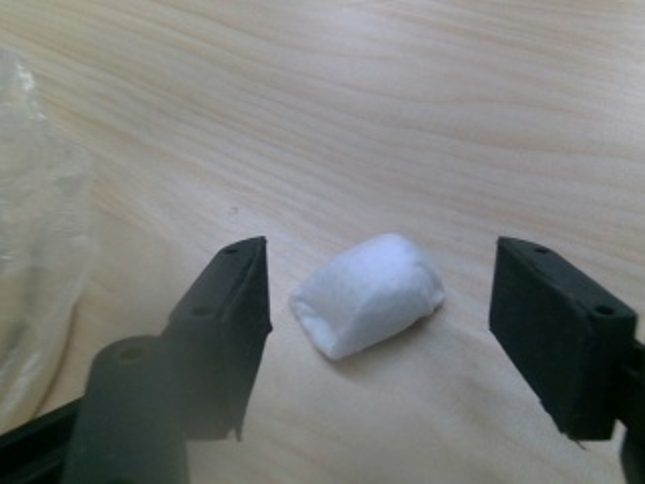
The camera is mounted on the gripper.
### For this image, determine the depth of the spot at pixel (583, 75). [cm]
17.8 cm.

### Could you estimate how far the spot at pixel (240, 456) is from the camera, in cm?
13.5 cm.

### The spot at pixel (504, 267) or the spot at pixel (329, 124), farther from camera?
The spot at pixel (329, 124).

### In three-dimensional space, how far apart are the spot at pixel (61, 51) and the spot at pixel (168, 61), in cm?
6.7 cm.

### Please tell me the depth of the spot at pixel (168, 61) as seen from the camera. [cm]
22.5 cm.

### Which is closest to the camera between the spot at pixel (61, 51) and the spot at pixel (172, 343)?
The spot at pixel (172, 343).

